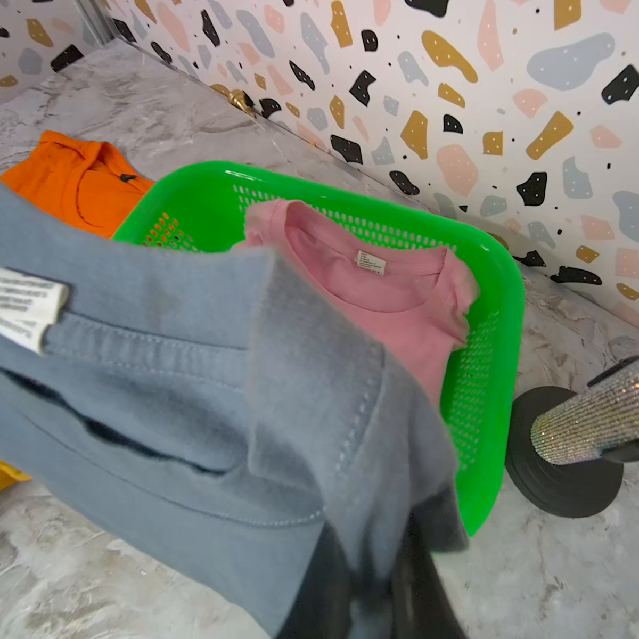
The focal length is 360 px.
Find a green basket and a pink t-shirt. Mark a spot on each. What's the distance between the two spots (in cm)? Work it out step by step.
Green basket: pixel (190, 214), depth ≈ 38.1 cm
Pink t-shirt: pixel (406, 304), depth ≈ 37.2 cm
Offset across the image ≈ 24.6 cm
Depth offset = 38.1 - 37.2 = 0.9 cm
Distance = sqrt(offset across the image^2 + depth offset^2) = sqrt(24.6^2 + 0.9^2) = 24.6 cm
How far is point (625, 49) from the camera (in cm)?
26.8
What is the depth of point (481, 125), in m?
0.38
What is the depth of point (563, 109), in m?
0.32
